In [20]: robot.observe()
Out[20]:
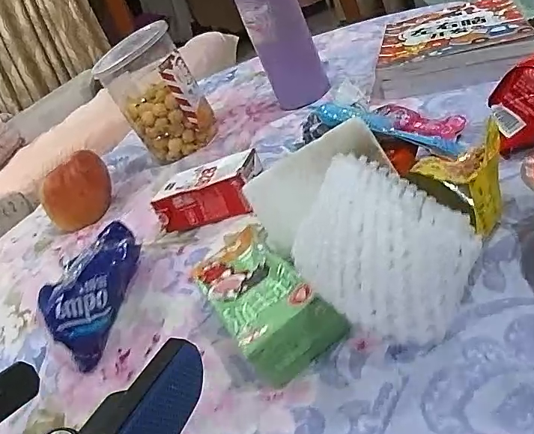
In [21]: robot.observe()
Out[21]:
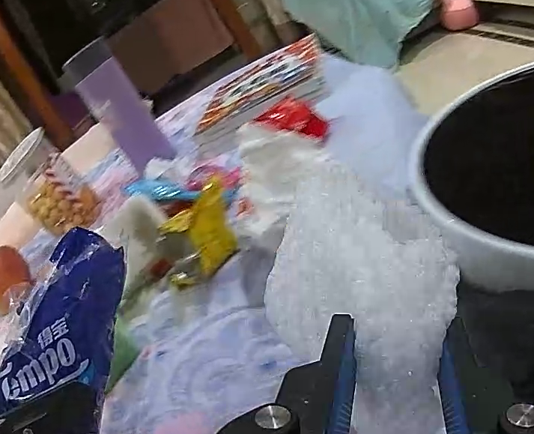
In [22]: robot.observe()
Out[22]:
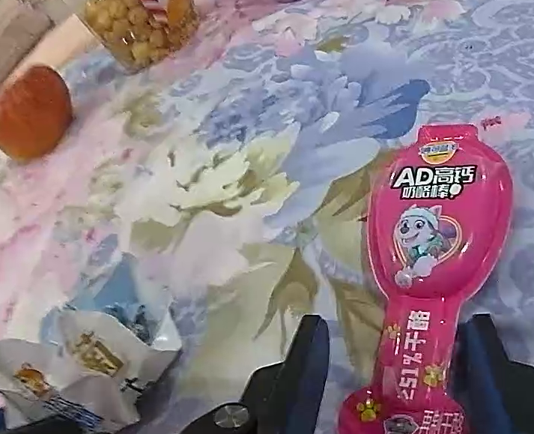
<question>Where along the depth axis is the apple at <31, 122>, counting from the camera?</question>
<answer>Close to 38.2 centimeters.</answer>
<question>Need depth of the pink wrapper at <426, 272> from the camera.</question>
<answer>Depth: 11.1 centimeters.</answer>
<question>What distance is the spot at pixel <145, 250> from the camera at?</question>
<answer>20.7 centimeters.</answer>
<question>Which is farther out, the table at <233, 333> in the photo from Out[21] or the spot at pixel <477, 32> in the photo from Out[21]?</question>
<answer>The more distant is the spot at pixel <477, 32> in the photo from Out[21].</answer>
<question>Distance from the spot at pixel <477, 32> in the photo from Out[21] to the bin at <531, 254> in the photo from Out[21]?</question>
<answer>Somewhere around 188.9 centimeters.</answer>
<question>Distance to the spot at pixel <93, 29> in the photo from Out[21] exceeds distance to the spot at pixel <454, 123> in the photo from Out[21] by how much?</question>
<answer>Just about 318.0 centimeters.</answer>
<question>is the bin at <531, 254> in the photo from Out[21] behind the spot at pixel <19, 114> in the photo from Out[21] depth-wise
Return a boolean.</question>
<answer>false</answer>
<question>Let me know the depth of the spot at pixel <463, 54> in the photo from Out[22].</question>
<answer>About 19.0 centimeters.</answer>
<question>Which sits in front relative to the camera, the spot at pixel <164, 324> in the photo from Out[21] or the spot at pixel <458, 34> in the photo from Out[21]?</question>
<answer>The spot at pixel <164, 324> in the photo from Out[21].</answer>
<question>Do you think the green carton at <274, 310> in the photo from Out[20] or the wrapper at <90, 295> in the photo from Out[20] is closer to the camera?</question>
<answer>That's the green carton.</answer>
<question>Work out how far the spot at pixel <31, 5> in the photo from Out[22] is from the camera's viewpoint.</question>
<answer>The depth is 220.6 centimeters.</answer>
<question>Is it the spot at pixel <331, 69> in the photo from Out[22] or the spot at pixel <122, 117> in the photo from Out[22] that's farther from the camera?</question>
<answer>My answer is the spot at pixel <122, 117> in the photo from Out[22].</answer>
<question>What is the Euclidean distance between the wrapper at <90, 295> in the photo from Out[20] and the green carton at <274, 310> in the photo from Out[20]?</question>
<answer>roughly 16.0 centimeters</answer>
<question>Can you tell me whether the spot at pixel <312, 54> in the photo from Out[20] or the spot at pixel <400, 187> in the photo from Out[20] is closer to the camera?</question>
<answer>That would be the spot at pixel <400, 187> in the photo from Out[20].</answer>
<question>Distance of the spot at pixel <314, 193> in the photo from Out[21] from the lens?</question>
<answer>The spot at pixel <314, 193> in the photo from Out[21] sits about 14.7 centimeters away.</answer>
